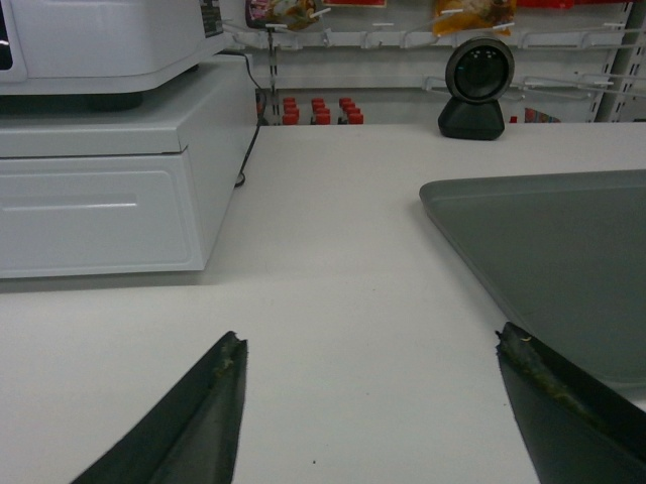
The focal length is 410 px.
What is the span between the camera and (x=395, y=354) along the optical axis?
22.9 cm

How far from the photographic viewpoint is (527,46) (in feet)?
3.350

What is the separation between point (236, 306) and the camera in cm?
26.4

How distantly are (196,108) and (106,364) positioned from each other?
0.549ft

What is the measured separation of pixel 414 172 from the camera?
481 millimetres

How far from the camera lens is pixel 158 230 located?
9.97 inches

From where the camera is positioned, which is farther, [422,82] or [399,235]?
[422,82]

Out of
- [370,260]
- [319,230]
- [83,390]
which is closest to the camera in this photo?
[83,390]

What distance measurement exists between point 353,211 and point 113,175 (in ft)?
0.706

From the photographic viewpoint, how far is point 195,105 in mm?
273

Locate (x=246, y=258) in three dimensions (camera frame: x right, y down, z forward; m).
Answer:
(-0.066, 0.006, 0.314)

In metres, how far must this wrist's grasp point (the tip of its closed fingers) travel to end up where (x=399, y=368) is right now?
0.130

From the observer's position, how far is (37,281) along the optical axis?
11.11 inches

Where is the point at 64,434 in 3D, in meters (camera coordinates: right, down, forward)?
(-0.123, 0.085, 0.186)

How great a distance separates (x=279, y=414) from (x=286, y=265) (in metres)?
0.131

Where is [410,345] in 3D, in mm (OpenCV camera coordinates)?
(45, 55, 236)

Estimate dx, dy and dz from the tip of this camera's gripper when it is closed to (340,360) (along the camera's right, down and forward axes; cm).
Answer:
(-0.4, 3.8, 12.5)

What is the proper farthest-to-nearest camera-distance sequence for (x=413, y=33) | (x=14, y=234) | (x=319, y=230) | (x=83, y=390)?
(x=413, y=33)
(x=319, y=230)
(x=14, y=234)
(x=83, y=390)

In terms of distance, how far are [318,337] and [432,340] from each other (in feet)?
0.220

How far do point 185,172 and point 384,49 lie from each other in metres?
0.937

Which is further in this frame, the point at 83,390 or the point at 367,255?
the point at 367,255

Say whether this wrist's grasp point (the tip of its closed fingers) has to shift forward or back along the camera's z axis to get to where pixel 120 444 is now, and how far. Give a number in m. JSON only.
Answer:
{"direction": "back", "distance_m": 0.035}

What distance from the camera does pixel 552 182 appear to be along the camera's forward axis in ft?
1.381

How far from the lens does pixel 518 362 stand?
0.092 m

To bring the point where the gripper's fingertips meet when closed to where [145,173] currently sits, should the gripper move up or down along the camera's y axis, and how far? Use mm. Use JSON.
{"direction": "up", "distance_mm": 67}

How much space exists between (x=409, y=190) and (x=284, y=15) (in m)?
0.709

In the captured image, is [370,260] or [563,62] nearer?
[370,260]
